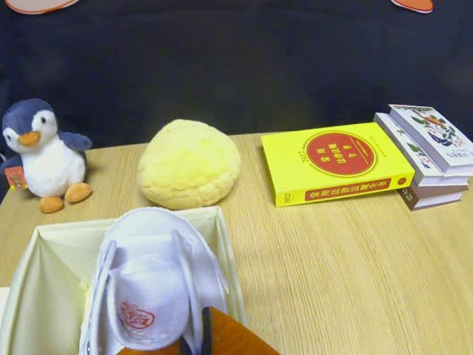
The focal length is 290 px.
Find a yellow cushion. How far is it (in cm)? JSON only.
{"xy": [188, 163], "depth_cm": 42.3}
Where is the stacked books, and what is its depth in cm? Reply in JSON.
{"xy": [441, 141], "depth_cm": 43.4}
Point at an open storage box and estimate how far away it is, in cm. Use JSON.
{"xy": [42, 296], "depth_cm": 25.9}
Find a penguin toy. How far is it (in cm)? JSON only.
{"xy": [44, 155], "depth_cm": 47.3}
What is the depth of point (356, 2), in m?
0.442
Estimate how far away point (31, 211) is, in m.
0.528
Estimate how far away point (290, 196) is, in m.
0.456
